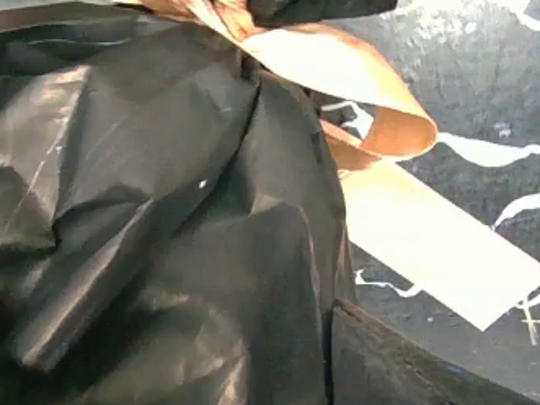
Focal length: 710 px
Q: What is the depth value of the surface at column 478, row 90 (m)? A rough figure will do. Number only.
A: 0.21
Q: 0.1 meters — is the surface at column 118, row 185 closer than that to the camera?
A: no
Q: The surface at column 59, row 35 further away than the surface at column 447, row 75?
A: no
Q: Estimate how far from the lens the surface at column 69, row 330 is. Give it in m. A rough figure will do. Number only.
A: 0.12
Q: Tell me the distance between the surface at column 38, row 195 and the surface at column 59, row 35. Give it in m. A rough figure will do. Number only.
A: 0.03
